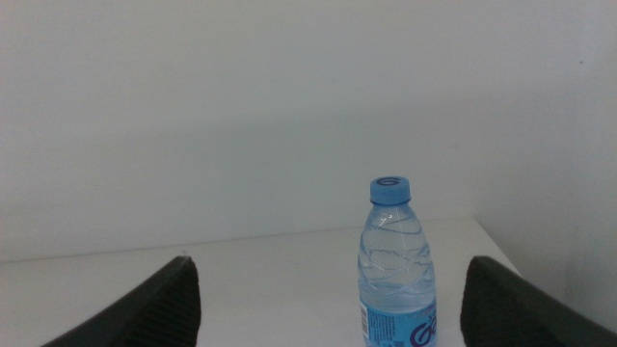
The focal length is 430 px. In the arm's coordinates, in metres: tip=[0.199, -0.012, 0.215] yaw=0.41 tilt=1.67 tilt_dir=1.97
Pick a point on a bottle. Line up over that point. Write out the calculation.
Bottle: at (395, 264)
Going straight down, the gripper lands: below the picture
Offset right in the picture ≈ 0.052 m
Offset up in the picture ≈ 0.215 m
Picture right, in the arm's axes = (cos(yaw), sin(yaw)) = (cos(0.41), sin(0.41)) = (0.917, 0.399)
Picture up, in the arm's axes = (-sin(yaw), cos(yaw)) = (-0.399, 0.917)
Move = offset right × picture right + offset up × picture up = 0.052 × (0.917, 0.399) + 0.215 × (-0.399, 0.917) = (-0.038, 0.218) m
Target = tip + move = (0.199, -0.012) + (-0.038, 0.218) = (0.161, 0.206) m
Distance to move = √((-0.038)² + 0.218²) = 0.221 m
Lined up to begin with (within 0.02 m)? 0.221 ≥ 0.02, so no
